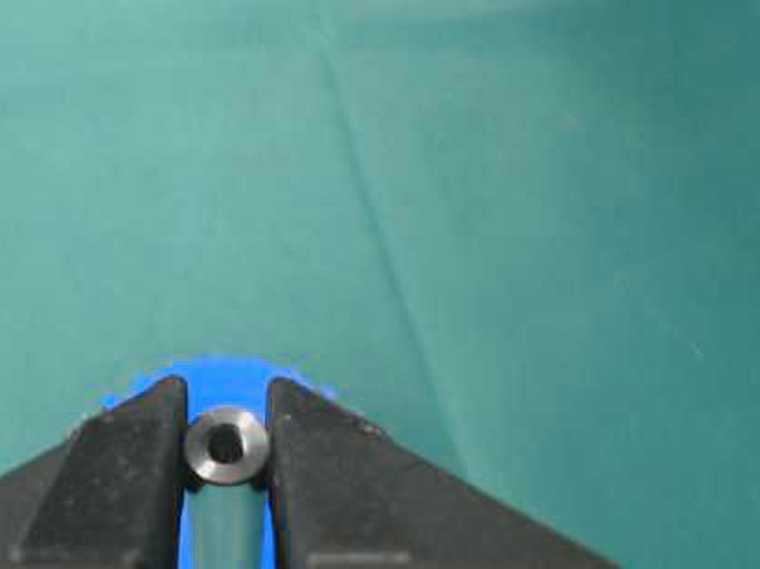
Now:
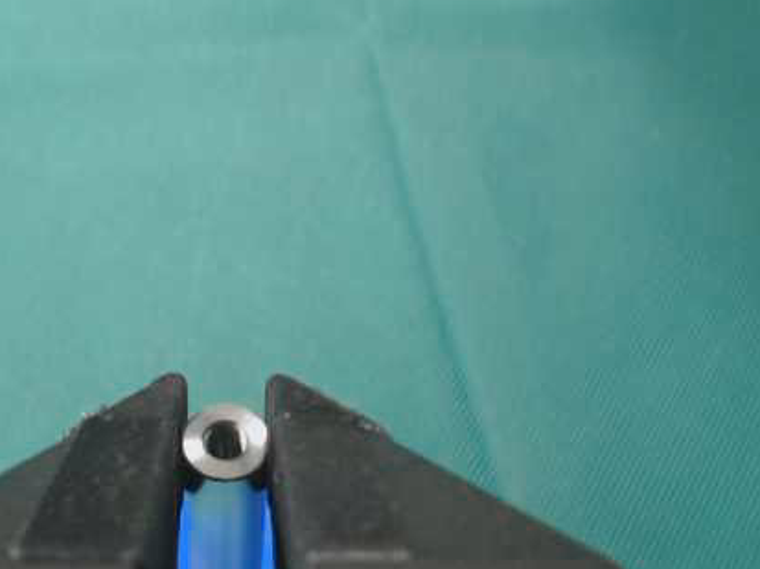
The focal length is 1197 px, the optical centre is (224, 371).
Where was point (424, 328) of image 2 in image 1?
[375, 293]
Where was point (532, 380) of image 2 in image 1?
[466, 335]
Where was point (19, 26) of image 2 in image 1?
[23, 42]
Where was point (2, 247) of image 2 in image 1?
[15, 232]
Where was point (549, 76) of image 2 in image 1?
[482, 78]
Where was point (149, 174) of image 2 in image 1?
[139, 167]
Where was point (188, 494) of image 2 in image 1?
moved
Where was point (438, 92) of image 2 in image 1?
[387, 94]
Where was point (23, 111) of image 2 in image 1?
[28, 115]
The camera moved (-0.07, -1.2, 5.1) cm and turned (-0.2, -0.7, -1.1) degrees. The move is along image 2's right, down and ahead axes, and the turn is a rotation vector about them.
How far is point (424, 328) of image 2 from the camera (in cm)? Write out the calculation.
In image 1: (375, 293)
Lens distortion: small
Corrected for the turn = (375, 293) rotated by (0.2, 0.7, 1.1) degrees = (391, 292)
Parallax in y = 292 - 328 = -36 px
Pixels from centre = 292 - 371 = -79 px
Depth = (focal length · move down - pixels from centre · move ahead) / parallax = (1197 · (-1.2) - (-79) · 5.1) / (-36) = (-1436.4 - (-402.9)) / (-36) = -1033.5 / (-36) = 28.7 cm
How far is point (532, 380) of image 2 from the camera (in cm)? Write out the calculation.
In image 1: (466, 335)
Lens distortion: small
Corrected for the turn = (466, 335) rotated by (0.2, 0.7, 1.1) degrees = (482, 336)
Parallax in x = 482 - 532 = -50 px
Pixels from centre = 482 - 224 = 258 px
Depth = (focal length · move right - pixels from centre · move ahead) / parallax = (1197 · (-0.07) - 258 · 5.1) / (-50) = (-83.79 - 1315.8) / (-50) = -1399.59 / (-50) = 28.0 cm
